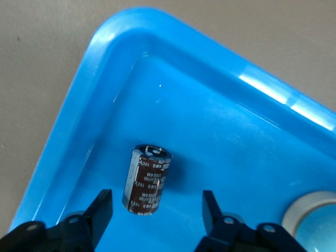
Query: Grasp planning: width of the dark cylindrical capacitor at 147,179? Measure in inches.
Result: Somewhere near 1.1 in.
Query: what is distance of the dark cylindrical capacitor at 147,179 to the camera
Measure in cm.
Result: 14.3 cm from the camera.
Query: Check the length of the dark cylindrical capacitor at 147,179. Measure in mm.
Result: Roughly 52 mm at its longest.
